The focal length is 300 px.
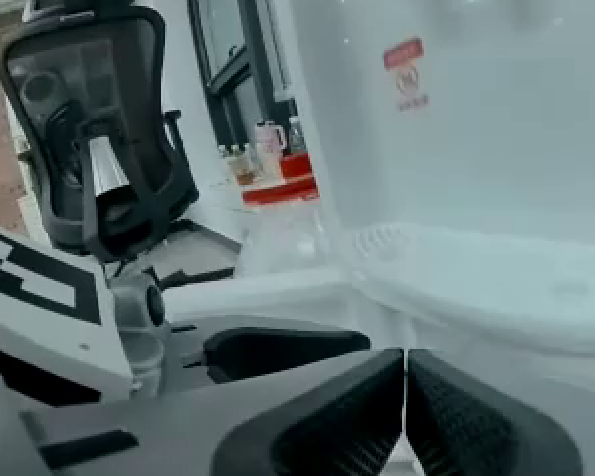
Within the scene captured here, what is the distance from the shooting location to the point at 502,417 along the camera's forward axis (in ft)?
0.18

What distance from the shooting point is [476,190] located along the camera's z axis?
15.5 cm

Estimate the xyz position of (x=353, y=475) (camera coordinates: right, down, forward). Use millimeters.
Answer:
(11, 74, 82)

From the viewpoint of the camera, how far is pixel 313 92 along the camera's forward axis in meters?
0.22

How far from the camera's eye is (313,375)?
92mm

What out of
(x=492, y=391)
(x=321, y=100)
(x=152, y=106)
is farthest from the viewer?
(x=152, y=106)

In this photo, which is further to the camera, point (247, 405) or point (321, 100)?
point (321, 100)

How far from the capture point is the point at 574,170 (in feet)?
0.32

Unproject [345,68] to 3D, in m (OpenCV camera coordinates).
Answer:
(0.028, -0.122, 0.198)

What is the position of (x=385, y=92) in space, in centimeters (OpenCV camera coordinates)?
(5.5, -10.0, 18.7)

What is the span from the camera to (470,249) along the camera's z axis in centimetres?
16.3

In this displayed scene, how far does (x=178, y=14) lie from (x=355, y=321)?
2474 mm

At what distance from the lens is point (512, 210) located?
0.14 m

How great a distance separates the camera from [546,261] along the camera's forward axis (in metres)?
0.12

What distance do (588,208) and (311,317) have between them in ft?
1.00

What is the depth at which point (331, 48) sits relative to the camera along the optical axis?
7.71 inches

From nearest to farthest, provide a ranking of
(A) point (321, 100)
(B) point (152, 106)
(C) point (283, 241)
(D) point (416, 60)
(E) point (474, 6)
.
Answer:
(E) point (474, 6)
(D) point (416, 60)
(A) point (321, 100)
(C) point (283, 241)
(B) point (152, 106)

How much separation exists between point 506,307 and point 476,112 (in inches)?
4.20

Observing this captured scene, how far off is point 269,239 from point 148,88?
32.94 inches

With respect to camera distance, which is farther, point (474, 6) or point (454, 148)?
point (454, 148)

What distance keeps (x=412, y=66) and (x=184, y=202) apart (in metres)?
1.00

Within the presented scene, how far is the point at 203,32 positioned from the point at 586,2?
2462mm
